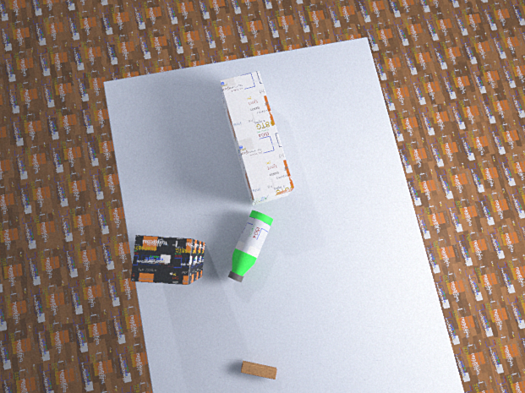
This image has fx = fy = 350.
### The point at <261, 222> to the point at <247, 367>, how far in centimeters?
28.8

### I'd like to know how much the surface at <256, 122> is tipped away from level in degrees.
0

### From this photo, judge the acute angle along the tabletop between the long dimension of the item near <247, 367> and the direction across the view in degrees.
12

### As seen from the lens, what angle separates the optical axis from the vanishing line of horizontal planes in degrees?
80

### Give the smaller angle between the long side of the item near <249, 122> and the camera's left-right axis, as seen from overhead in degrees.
74

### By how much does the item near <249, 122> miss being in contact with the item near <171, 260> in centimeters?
12.8

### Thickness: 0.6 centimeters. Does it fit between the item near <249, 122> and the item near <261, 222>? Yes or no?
yes

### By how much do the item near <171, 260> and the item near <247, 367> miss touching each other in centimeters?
18.9

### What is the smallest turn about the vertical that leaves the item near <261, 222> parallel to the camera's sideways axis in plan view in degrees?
67

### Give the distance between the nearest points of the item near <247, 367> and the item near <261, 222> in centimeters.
15.8

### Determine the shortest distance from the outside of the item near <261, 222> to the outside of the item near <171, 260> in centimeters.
5.4

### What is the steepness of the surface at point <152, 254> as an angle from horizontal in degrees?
0

